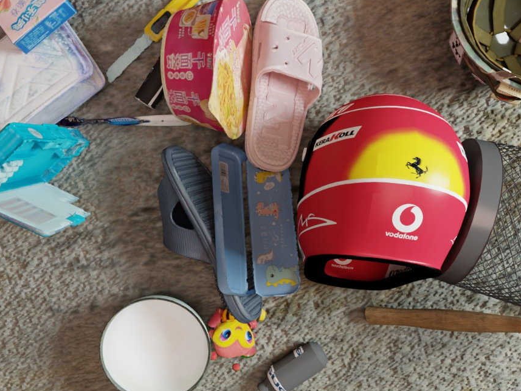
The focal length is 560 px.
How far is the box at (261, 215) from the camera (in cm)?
75.6
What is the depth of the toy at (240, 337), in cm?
81.5
